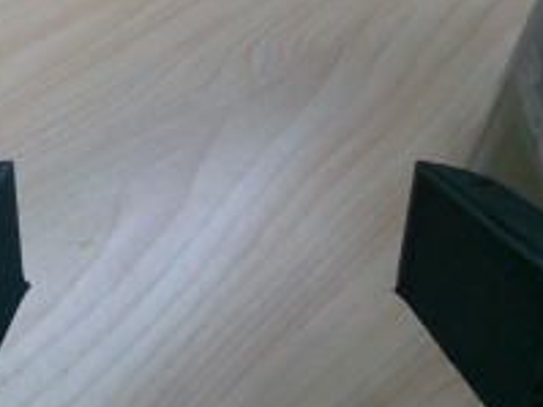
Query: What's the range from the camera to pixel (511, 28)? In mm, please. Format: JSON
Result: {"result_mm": 321}
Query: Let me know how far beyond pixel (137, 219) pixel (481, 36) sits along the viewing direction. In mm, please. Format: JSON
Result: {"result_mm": 96}
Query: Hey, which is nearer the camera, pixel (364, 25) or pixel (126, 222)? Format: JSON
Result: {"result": "pixel (126, 222)"}
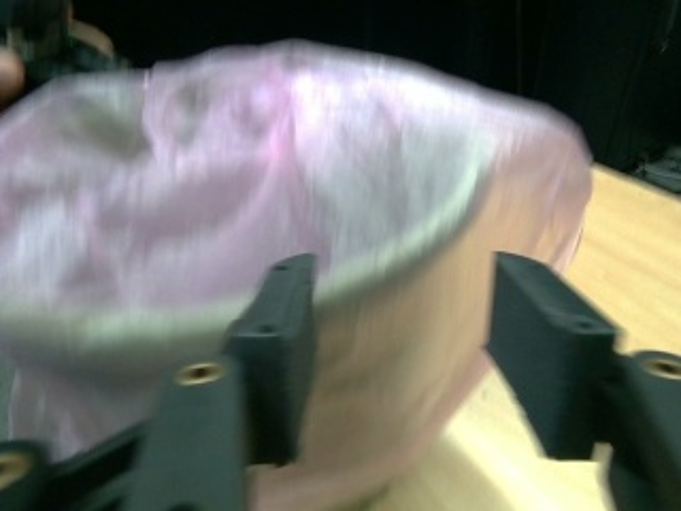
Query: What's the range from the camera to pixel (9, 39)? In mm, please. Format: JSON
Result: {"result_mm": 281}
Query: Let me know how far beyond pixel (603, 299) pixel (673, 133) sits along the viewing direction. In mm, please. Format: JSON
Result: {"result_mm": 1420}
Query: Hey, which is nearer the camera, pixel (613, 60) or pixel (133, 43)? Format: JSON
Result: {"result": "pixel (133, 43)"}
